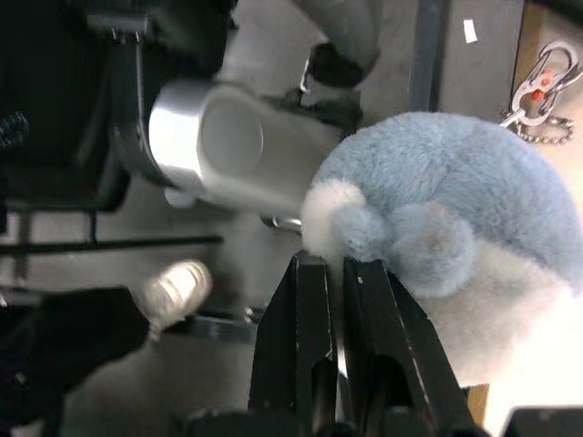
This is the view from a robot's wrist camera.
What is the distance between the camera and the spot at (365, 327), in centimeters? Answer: around 6.7 cm
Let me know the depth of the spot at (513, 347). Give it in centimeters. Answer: around 9.2 cm
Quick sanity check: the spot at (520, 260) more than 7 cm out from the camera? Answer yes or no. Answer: yes
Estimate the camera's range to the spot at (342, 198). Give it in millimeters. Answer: around 93 mm
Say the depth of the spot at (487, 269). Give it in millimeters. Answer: around 89 mm
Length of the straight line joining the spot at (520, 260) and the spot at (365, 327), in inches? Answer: around 2.0 in
